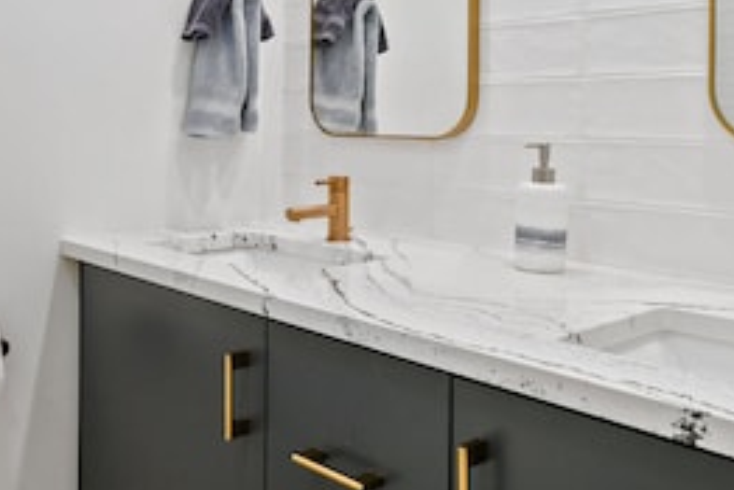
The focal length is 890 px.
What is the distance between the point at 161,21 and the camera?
5.65 feet

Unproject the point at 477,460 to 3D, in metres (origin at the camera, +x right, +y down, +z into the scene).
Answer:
(0.11, 0.22, 0.98)

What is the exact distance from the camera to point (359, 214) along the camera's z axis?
1862mm

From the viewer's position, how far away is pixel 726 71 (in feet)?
4.34

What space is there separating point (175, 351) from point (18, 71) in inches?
23.0

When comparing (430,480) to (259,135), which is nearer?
(430,480)

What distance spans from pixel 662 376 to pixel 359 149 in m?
1.06

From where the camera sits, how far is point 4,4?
1483 mm

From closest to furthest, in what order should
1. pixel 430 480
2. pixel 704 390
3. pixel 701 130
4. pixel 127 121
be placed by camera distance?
pixel 704 390 < pixel 430 480 < pixel 701 130 < pixel 127 121

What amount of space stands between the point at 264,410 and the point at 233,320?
5.2 inches

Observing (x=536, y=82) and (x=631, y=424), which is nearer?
(x=631, y=424)

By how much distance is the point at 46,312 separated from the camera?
1621mm

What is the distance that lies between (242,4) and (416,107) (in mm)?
407

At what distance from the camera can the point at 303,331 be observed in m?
1.18

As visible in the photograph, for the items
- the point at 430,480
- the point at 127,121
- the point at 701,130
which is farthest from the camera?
the point at 127,121

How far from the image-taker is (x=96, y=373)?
1633 millimetres

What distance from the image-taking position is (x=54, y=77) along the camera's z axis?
5.15ft

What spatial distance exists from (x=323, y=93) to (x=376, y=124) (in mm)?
174

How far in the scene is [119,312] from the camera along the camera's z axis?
1.55 metres

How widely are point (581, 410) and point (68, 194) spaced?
42.5 inches

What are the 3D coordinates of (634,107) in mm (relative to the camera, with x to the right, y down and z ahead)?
(400, -214, 1430)

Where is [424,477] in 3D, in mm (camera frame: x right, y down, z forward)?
(58, 257, 1044)

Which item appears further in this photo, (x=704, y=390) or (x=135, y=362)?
(x=135, y=362)
